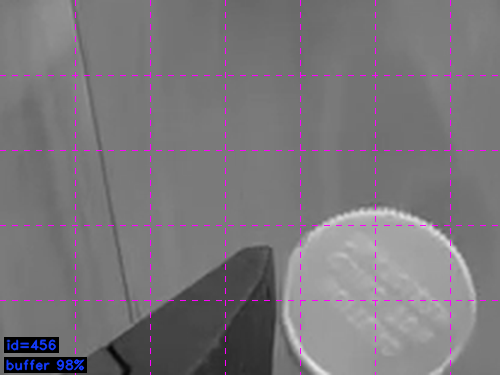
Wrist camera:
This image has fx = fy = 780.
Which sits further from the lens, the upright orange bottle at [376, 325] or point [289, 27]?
point [289, 27]

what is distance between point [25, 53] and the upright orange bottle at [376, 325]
32 cm

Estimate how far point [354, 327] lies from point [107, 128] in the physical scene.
10 cm

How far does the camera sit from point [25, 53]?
39 cm

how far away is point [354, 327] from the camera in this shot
11 cm

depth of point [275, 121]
19 cm

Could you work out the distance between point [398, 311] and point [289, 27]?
11 cm

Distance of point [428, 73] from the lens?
19 cm

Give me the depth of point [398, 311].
11 cm

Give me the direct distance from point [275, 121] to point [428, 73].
4 cm

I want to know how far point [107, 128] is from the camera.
19 cm

